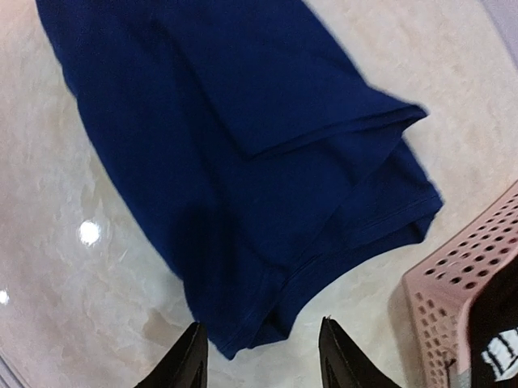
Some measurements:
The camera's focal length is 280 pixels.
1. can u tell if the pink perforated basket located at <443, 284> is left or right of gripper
right
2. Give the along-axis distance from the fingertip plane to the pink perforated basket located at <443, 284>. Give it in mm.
56 mm
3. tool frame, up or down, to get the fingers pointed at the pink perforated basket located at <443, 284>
down
